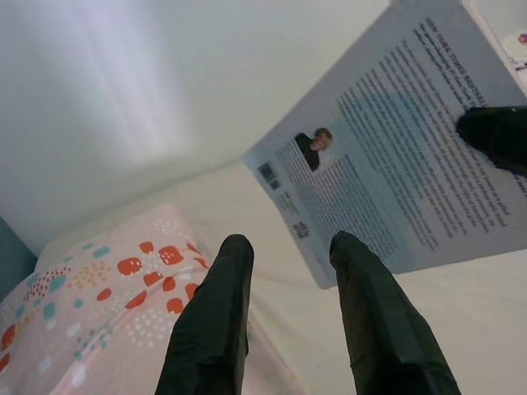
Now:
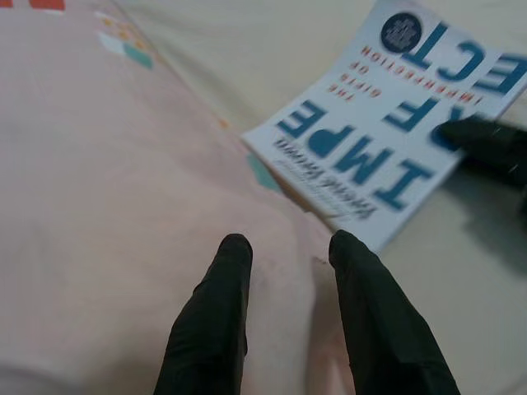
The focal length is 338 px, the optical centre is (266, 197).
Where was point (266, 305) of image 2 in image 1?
out of view
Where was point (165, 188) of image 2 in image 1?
out of view
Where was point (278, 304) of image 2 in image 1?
out of view
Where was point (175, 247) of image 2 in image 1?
out of view
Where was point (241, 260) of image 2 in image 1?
on the gripper
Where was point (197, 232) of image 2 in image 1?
out of view
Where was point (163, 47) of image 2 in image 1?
hidden
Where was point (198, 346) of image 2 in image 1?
on the gripper
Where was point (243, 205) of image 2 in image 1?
out of view
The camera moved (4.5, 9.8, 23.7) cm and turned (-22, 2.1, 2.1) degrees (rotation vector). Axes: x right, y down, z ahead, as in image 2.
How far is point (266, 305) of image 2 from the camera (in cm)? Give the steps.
In image 1: out of view, so can't triangulate
Depth by eye ≈ 9.8 cm
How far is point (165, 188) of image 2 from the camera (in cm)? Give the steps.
In image 1: out of view, so can't triangulate
Depth by eye ≈ 12.2 cm
